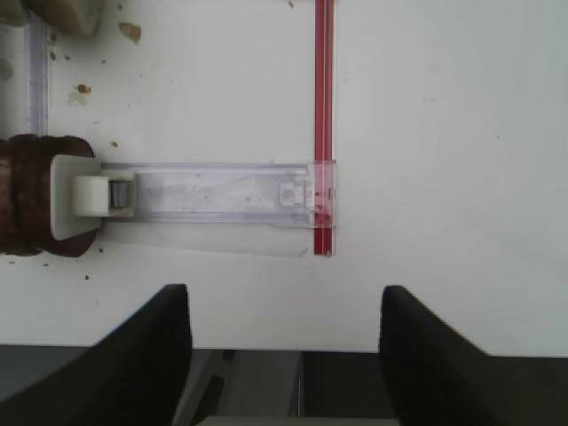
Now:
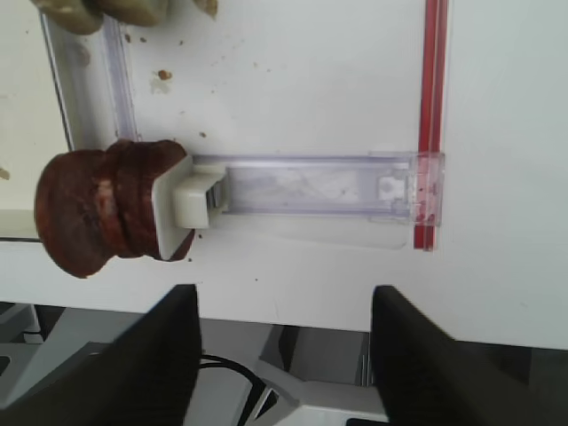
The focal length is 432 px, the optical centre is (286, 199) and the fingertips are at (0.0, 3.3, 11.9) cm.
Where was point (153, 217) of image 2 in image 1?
[49, 196]
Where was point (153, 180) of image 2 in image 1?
[52, 158]
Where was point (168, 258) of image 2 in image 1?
[61, 240]
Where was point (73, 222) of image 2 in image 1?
out of view
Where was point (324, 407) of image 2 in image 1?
out of view
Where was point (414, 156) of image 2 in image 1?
[311, 162]
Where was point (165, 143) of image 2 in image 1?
[72, 138]
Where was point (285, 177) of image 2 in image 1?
[193, 185]
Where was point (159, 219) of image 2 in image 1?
[55, 200]
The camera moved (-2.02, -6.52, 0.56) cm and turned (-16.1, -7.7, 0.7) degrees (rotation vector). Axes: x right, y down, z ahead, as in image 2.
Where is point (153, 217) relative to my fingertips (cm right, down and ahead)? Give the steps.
Match in image 1: (49, 196)
Lens distortion: small
Corrected for the turn = (49, 196) rotated by (16.1, 7.7, -0.7) degrees = (112, 78)
Parallax in y = 78 - 217 = -139 px
Pixels from centre = 78 - 199 = -121 px
Depth = (focal length * move down - pixels from centre * move ahead) / parallax = (432 * (-6.52) - (-121) * 0.56) / (-139) = (-2816.64 - (-67.76)) / (-139) = -2748.88 / (-139) = 19.8 cm
Right of the camera = (x - centre x) * depth / focal length = (153 - 286) * 19.8 / 432 = -6.1 cm
Down from the camera = (y - centre y) * depth / focal length = (217 - 199) * 19.8 / 432 = 0.8 cm
From the fingertips = (right, down, depth) - fingertips = (-6.1, 0.8, 19.8) - (0.0, 3.3, 11.9) = (-6.1, -2.5, 7.9) cm
Between the fingers? no
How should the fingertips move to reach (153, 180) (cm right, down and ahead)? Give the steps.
Match in image 1: (52, 158)
Lens distortion: small
Corrected for the turn = (52, 158) rotated by (16.1, 7.7, -0.7) degrees = (109, 38)
Parallax in y = 38 - 180 = -142 px
Pixels from centre = 38 - 199 = -161 px
Depth = (focal length * move down - pixels from centre * move ahead) / parallax = (432 * (-6.52) - (-161) * 0.56) / (-142) = (-2816.64 - (-90.16)) / (-142) = -2726.48 / (-142) = 19.2 cm
Right of the camera = (x - centre x) * depth / focal length = (153 - 286) * 19.2 / 432 = -5.9 cm
Down from the camera = (y - centre y) * depth / focal length = (180 - 199) * 19.2 / 432 = -0.8 cm
From the fingertips = (right, down, depth) - fingertips = (-5.9, -0.8, 19.2) - (0.0, 3.3, 11.9) = (-5.9, -4.1, 7.3) cm
Between the fingers? no
